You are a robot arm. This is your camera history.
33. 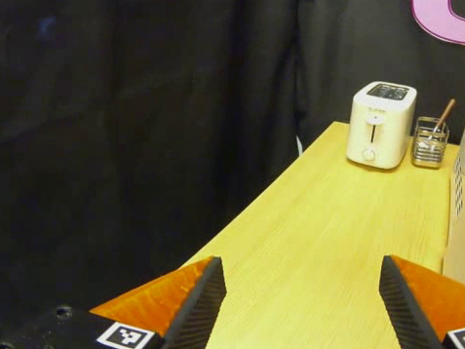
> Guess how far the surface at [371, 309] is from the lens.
about 32.2 centimetres
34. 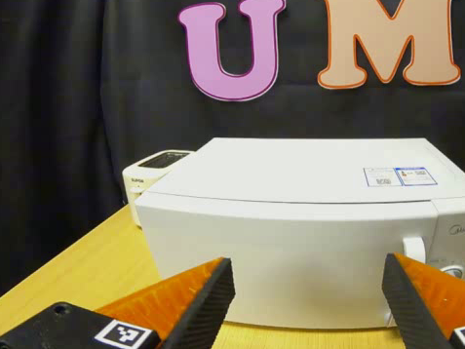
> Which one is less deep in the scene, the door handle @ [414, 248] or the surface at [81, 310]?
the surface at [81, 310]
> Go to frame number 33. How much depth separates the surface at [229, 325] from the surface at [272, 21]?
about 37.3 centimetres
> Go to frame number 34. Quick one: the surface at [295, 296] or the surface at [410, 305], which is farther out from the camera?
the surface at [295, 296]
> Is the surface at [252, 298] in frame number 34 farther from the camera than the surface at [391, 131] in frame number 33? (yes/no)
no
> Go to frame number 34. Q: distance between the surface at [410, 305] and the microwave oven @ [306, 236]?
about 19.1 centimetres
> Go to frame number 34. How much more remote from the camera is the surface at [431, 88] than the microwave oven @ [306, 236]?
about 27.6 centimetres
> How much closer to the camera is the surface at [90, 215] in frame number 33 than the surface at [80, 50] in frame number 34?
26.8 centimetres
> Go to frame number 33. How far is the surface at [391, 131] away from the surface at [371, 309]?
about 39.7 centimetres
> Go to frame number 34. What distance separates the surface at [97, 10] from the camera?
about 79.8 centimetres
